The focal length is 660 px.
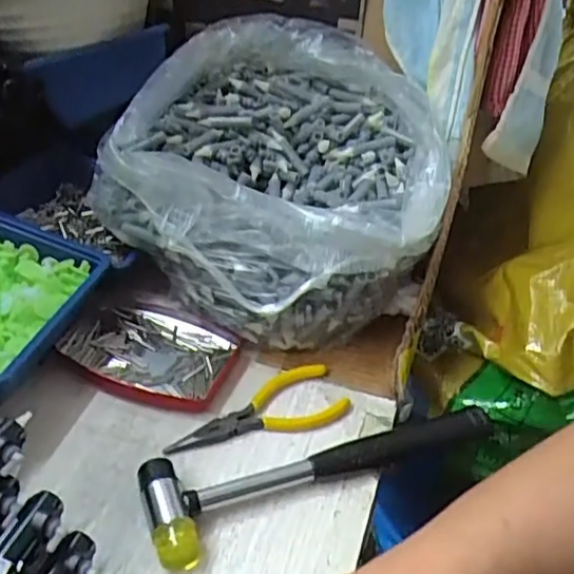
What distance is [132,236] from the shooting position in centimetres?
50.3

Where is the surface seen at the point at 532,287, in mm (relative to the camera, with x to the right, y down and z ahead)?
(183, 0, 496)

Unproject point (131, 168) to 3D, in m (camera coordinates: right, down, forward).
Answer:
(-0.112, -0.085, 0.471)

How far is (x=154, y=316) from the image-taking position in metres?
0.52

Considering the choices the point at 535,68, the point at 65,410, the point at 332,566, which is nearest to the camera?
the point at 332,566

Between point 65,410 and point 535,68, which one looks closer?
point 65,410

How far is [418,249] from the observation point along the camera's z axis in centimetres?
47.8

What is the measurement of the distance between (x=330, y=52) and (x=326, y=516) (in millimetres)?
391

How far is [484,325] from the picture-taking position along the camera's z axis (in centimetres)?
54.5

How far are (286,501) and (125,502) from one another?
0.10 metres

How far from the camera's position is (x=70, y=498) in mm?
398

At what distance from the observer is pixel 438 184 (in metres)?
0.48

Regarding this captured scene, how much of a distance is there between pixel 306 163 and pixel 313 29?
0.13 m

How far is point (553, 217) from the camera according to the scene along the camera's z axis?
57.2cm

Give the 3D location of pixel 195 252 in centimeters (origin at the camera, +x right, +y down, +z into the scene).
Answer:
(-6.4, -2.4, 46.1)

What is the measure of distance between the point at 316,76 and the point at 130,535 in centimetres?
41.7

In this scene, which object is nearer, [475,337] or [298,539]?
[298,539]

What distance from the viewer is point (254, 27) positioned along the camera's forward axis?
23.26 inches

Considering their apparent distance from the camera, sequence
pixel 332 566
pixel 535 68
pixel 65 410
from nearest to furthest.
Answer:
pixel 332 566, pixel 65 410, pixel 535 68

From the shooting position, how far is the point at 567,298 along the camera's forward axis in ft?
1.53

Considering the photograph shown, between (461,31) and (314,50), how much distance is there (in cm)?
14.7

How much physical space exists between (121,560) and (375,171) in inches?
13.61

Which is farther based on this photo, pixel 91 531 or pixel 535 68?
pixel 535 68
